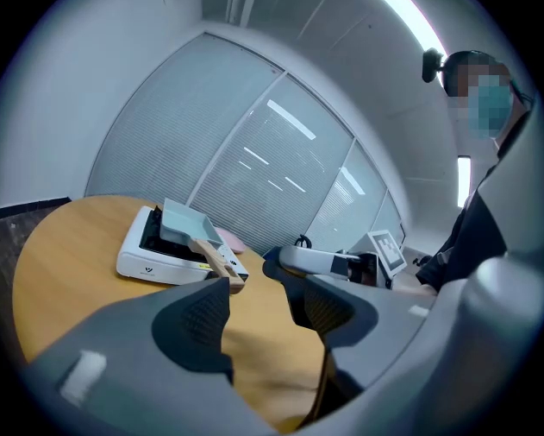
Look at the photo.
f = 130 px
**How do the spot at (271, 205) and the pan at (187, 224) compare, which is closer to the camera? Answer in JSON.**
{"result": "pan at (187, 224)"}

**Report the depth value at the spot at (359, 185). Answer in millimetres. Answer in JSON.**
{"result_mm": 1464}

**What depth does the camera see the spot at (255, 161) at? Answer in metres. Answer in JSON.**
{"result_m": 1.017}

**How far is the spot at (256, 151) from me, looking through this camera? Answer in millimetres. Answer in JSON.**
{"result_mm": 1003}

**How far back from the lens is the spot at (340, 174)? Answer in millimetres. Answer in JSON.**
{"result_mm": 1323}

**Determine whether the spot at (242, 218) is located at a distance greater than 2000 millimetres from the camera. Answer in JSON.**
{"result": false}

